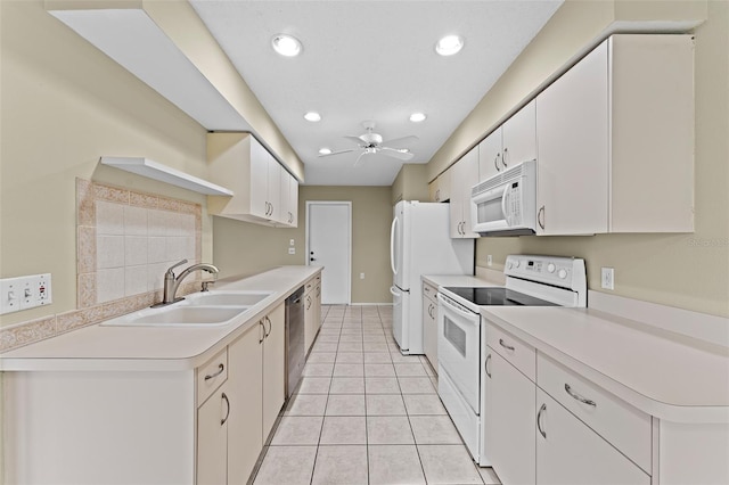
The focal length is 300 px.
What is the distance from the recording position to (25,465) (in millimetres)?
1006

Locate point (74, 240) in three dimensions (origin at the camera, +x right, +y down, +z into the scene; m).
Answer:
(-1.23, -0.01, 1.28)

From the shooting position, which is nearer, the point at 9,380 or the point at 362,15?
the point at 9,380

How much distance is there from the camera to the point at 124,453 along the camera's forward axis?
1.00m

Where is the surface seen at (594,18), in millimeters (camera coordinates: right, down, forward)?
(964, -940, 1276)

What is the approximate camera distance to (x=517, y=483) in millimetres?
1354

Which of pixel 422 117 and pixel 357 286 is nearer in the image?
pixel 422 117

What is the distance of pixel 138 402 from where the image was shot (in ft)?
3.29

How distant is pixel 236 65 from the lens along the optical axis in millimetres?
2004

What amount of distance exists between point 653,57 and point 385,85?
4.94 ft

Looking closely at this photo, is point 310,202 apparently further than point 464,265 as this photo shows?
Yes

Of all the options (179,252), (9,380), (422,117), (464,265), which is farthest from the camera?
(464,265)

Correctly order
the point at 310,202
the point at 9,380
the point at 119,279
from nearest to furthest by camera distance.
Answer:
the point at 9,380 → the point at 119,279 → the point at 310,202

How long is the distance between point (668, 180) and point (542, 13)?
102 centimetres

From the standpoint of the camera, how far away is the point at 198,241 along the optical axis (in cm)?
235

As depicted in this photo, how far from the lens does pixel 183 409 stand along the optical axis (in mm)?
1010

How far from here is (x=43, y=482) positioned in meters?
1.01

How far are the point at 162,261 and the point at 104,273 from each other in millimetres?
457

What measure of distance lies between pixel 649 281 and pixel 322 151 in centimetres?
332

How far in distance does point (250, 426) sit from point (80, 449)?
0.70 meters

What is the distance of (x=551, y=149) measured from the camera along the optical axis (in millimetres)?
1566

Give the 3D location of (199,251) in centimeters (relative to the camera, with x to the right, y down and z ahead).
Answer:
(-128, 7, 236)

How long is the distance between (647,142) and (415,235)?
91.5 inches
